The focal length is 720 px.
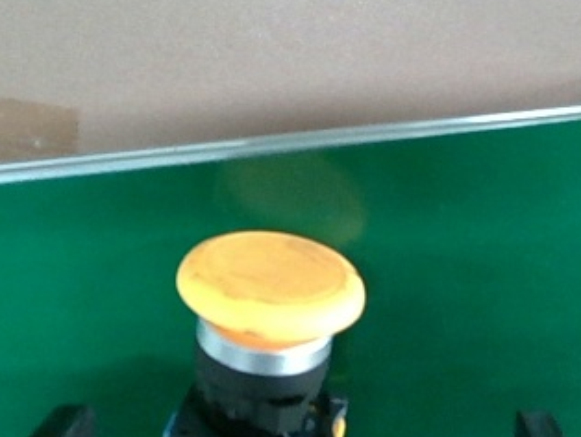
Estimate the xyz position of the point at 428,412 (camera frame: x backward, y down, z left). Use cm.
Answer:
(-17.6, 4.7, -3.4)

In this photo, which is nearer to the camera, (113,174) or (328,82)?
(113,174)

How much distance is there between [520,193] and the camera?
159 millimetres

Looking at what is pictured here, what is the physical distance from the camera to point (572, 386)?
0.559 feet

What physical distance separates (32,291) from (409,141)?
0.096 m

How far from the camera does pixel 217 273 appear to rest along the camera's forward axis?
152mm

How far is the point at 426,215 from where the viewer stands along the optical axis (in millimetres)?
163

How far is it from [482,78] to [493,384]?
0.323ft

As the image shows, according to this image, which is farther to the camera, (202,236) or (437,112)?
(437,112)

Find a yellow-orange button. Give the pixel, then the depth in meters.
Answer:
[256, 408], 0.150 meters

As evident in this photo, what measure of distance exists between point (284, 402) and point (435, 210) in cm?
5.4

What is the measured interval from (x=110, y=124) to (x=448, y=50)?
113 millimetres

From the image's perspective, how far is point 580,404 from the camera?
0.172 metres

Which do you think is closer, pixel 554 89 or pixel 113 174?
pixel 113 174

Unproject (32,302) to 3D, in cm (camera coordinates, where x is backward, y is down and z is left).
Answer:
(-17.9, 2.0, 6.1)

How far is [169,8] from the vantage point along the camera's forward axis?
0.745 ft

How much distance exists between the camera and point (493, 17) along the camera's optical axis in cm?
21.6

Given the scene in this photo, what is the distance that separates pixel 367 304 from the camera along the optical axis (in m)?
0.170
